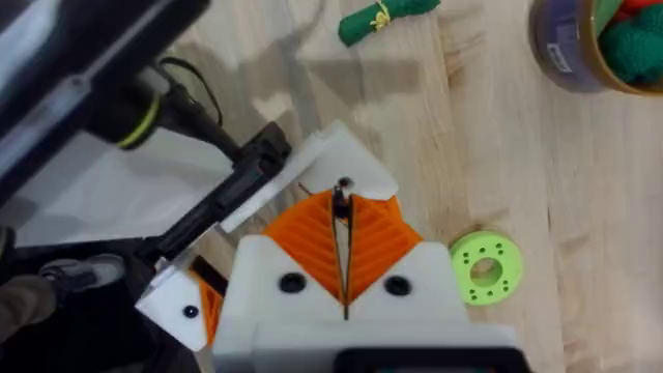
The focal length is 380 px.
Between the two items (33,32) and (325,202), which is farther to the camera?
(325,202)

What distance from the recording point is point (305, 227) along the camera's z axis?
17.0 cm

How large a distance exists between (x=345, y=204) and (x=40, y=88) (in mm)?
128

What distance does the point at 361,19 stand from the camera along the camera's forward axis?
34.4 cm

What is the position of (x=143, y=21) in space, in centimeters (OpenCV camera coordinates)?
(-3.9, -3.3, 7.7)

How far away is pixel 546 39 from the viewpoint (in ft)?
1.156

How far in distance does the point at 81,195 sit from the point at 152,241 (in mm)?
86

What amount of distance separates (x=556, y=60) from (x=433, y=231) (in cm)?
21.0

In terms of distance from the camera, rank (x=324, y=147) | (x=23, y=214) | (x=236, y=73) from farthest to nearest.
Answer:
(x=236, y=73) > (x=324, y=147) > (x=23, y=214)

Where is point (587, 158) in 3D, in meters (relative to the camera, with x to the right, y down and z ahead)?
(0.279, -0.025, 0.419)

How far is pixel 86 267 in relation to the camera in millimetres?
1318

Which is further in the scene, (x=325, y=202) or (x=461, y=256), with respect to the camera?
(x=461, y=256)

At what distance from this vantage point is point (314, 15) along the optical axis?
362mm

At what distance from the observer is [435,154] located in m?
0.408

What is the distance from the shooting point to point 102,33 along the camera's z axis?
0.077 metres

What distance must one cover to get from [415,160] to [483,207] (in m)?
0.098

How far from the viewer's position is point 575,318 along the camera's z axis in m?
0.477

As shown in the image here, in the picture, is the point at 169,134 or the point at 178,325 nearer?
the point at 169,134

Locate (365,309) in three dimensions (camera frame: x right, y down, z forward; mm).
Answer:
(10, 43, 127)

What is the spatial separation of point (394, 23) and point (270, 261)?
0.300 meters

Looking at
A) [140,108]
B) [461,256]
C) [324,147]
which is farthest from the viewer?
[461,256]

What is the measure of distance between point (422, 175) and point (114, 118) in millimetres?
353

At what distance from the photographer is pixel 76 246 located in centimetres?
134.9
